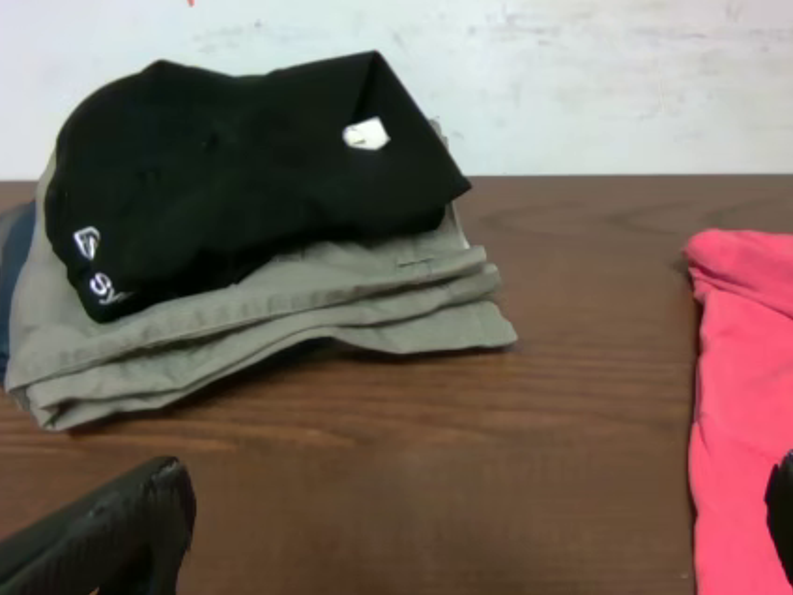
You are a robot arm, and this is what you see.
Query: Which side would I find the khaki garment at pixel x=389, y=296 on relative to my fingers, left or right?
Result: left
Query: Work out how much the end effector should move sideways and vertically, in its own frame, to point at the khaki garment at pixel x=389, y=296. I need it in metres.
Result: left: 0.055m, down: 0.099m
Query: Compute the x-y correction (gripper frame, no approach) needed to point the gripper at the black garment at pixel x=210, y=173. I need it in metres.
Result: left: 0.151m, down: 0.027m
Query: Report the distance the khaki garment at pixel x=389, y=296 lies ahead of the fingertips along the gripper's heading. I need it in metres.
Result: about 0.243m
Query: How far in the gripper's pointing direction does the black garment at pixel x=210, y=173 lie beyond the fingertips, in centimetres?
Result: about 25.4cm
